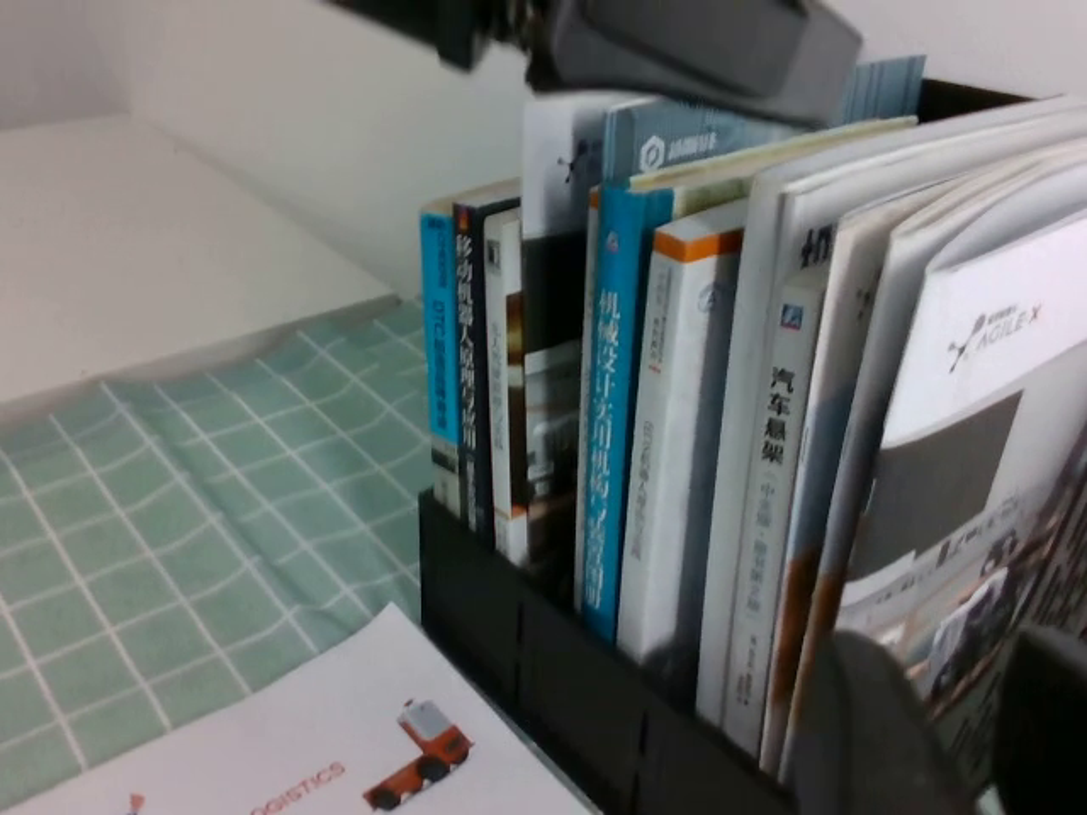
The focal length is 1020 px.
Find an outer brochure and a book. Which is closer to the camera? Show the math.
Outer brochure: at (376, 717), depth ≈ 50.2 cm
Book: at (697, 250), depth ≈ 33.8 cm
Depths: 33.8 < 50.2
Closer: book
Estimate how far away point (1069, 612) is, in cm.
44.4
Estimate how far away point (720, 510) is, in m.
0.384
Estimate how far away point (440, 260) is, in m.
0.440
